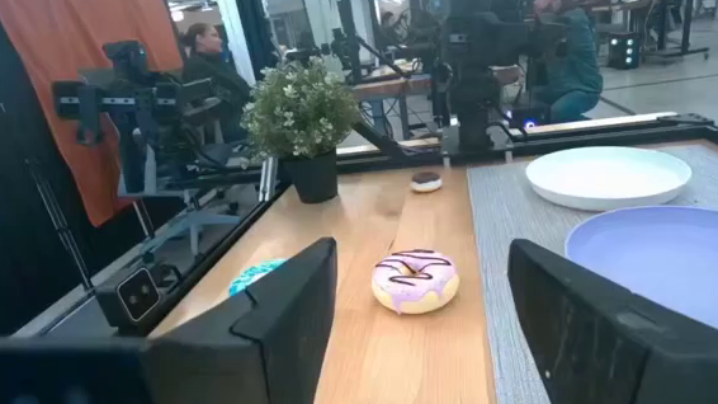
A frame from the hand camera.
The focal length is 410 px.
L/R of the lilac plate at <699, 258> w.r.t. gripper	right
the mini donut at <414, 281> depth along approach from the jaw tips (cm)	22.7
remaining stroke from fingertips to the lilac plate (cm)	23.7
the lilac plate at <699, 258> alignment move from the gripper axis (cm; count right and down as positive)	(28.2, 12.6)
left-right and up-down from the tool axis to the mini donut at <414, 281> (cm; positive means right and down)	(1.9, 14.3)
